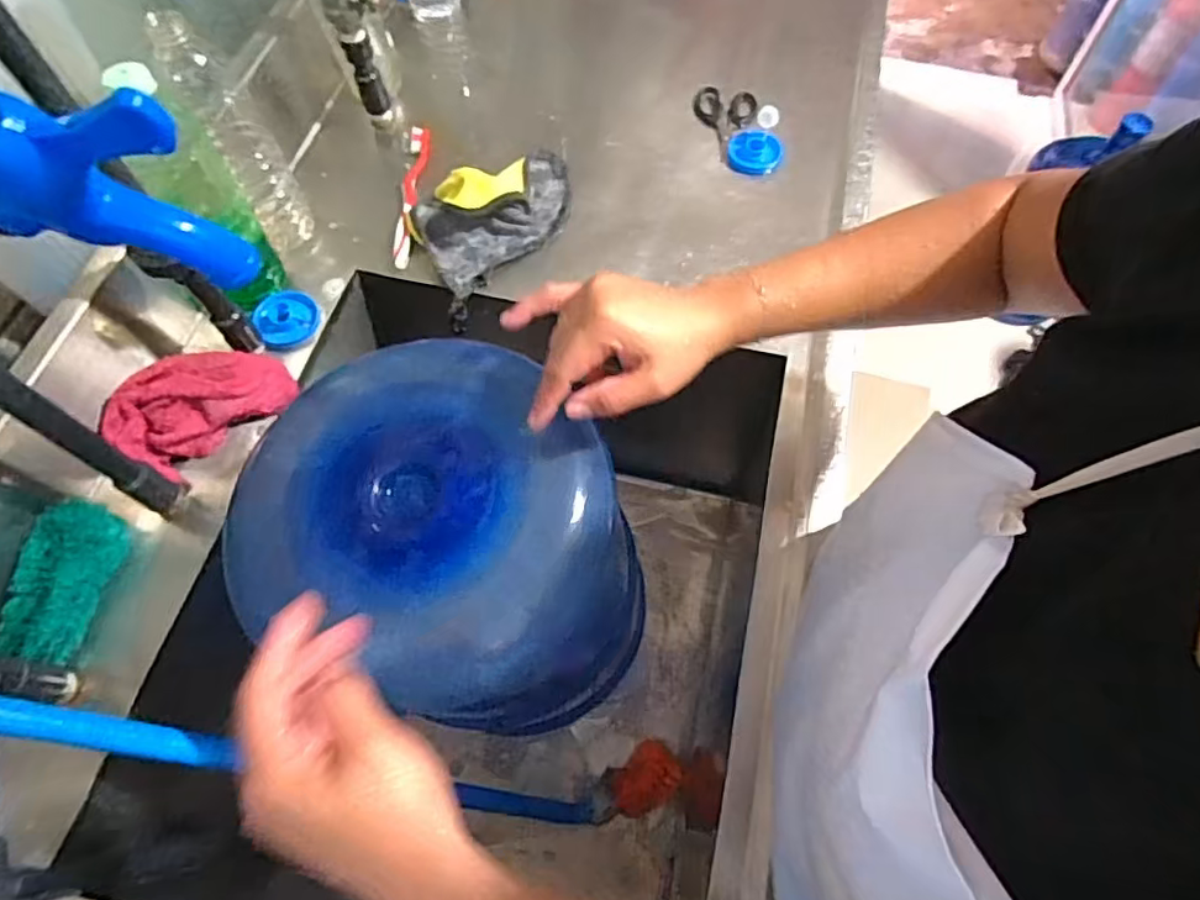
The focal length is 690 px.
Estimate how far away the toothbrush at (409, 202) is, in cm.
69.6
